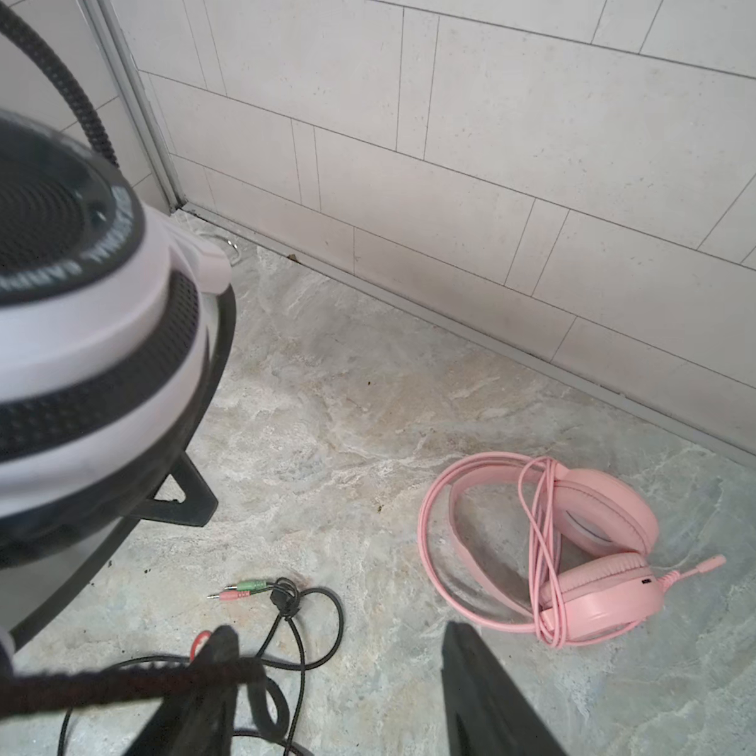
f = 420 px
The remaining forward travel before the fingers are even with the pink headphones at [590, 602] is 19.4 cm.
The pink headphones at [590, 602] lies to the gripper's right.
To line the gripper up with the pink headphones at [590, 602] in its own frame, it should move 22.2 cm to the right and 22.1 cm down.
